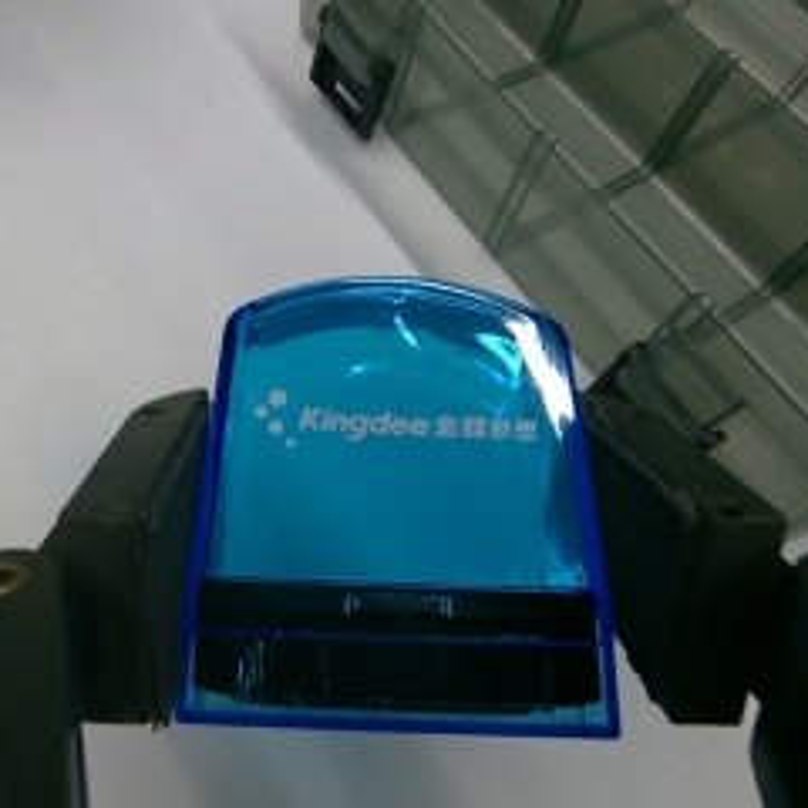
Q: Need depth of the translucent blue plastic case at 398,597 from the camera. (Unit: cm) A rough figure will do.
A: 8
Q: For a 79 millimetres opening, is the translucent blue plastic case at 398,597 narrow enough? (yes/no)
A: yes
